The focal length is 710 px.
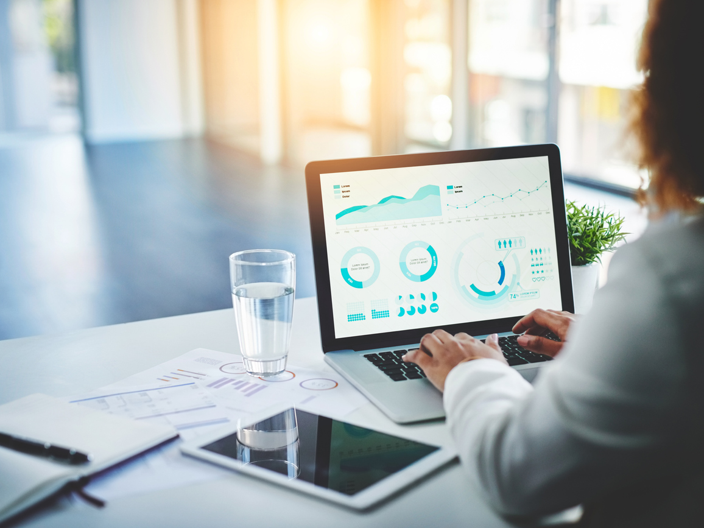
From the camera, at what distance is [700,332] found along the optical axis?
0.51 m

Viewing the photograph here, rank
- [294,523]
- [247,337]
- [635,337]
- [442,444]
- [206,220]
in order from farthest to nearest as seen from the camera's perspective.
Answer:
1. [206,220]
2. [247,337]
3. [442,444]
4. [294,523]
5. [635,337]

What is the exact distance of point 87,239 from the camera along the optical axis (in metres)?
4.86

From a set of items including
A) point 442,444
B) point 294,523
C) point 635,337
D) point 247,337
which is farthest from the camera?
point 247,337

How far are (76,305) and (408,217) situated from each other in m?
3.00

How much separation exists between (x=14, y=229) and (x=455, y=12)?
3.81m

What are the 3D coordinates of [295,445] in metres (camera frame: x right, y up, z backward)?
(-0.06, -0.19, -0.76)

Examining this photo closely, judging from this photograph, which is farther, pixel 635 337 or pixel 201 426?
pixel 201 426

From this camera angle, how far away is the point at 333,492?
661mm

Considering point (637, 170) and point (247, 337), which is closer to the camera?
point (637, 170)

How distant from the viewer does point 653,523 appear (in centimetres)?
59

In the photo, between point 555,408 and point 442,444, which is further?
point 442,444

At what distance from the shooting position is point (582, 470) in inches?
21.7

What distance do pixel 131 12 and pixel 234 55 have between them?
1.40 m

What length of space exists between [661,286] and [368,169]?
58 centimetres

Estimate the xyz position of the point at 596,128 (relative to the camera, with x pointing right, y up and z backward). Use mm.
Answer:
(1860, 1033, -5436)

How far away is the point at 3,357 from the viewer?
1041 millimetres

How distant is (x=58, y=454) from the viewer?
2.28ft

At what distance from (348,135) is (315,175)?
639 centimetres

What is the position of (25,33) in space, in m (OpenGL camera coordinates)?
(-4.13, 2.91, -9.04)

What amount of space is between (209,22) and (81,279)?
597 cm

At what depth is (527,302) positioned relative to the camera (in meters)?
1.10

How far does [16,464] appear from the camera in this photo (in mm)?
667
